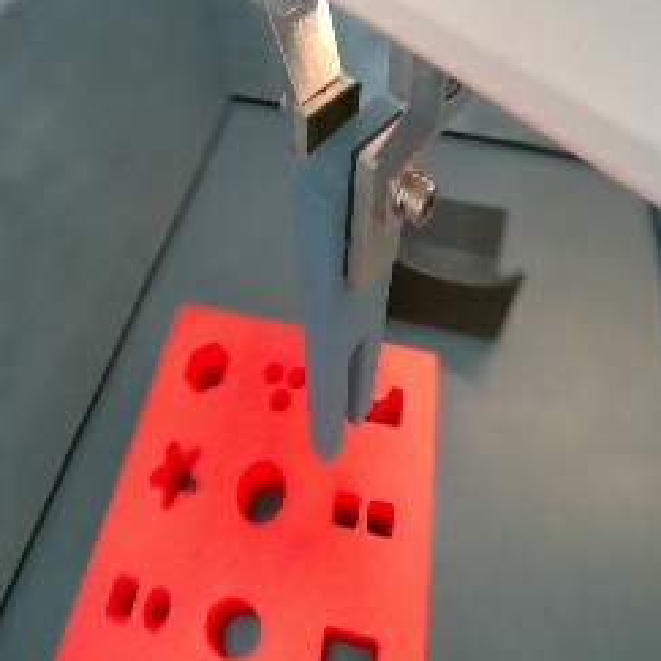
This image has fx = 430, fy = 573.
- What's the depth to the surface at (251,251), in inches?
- The depth is 18.5in.
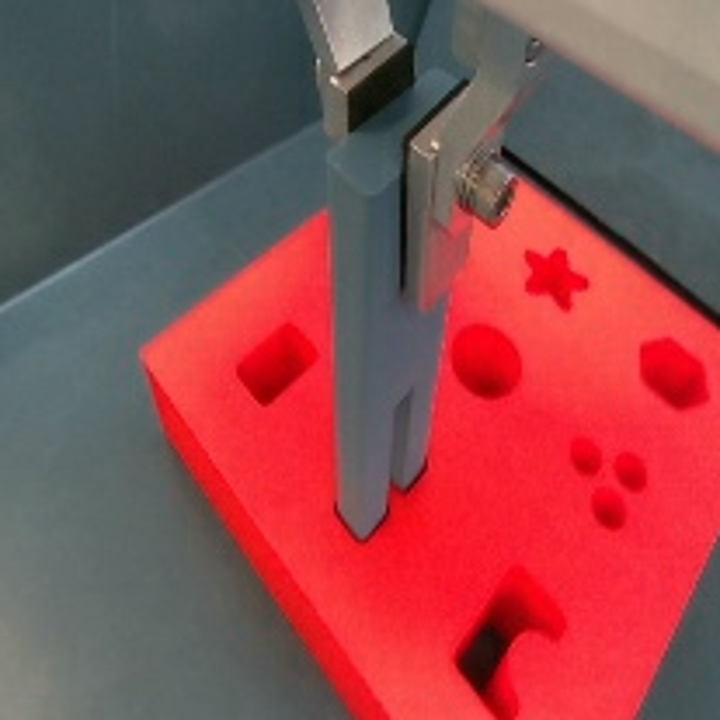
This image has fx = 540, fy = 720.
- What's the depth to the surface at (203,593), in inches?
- The depth is 10.0in.
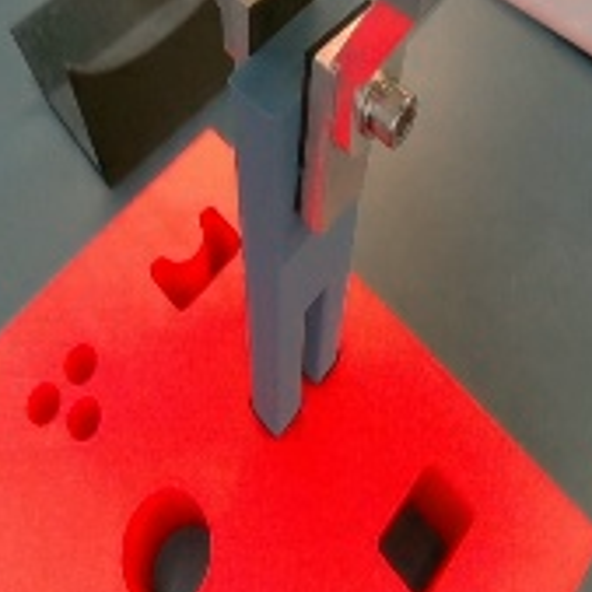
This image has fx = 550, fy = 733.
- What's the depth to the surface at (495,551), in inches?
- The depth is 8.3in.
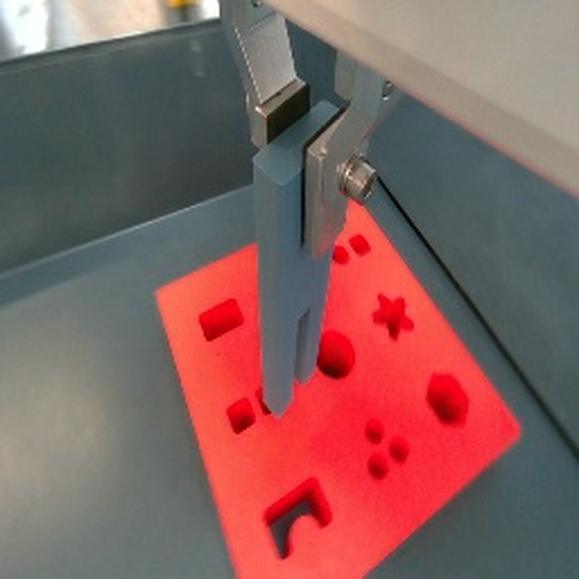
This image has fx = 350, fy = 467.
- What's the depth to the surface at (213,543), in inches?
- The depth is 10.7in.
